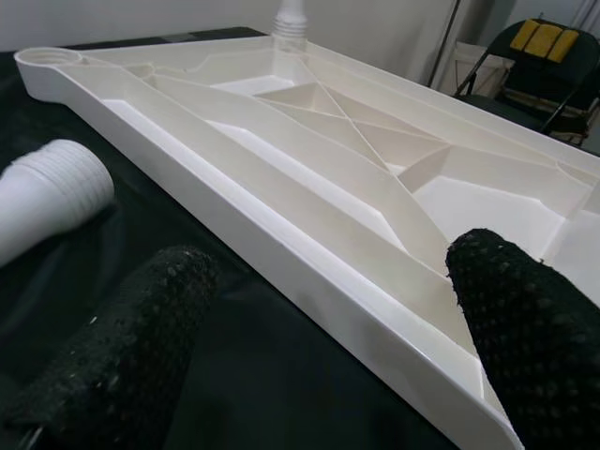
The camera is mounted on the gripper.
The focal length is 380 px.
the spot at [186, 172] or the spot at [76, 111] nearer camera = The spot at [186, 172]
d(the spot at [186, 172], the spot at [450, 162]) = 254mm
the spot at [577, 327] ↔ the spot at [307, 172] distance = 278mm
